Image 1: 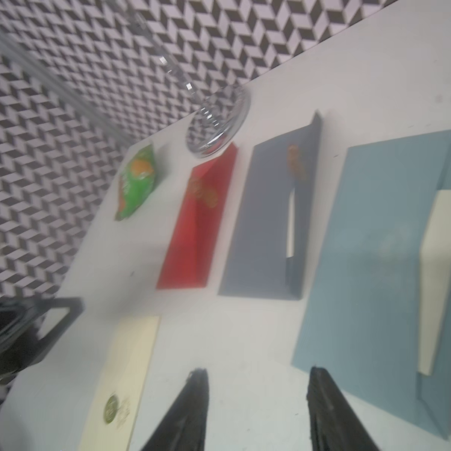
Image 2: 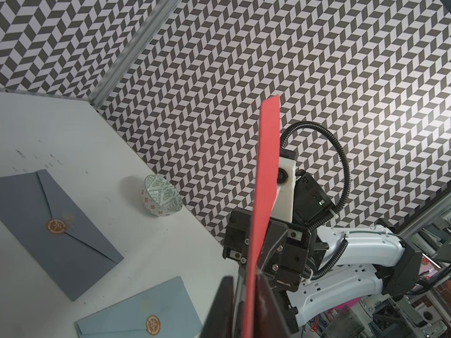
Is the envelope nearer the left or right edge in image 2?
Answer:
Left.
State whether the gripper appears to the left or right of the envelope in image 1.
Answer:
Left.
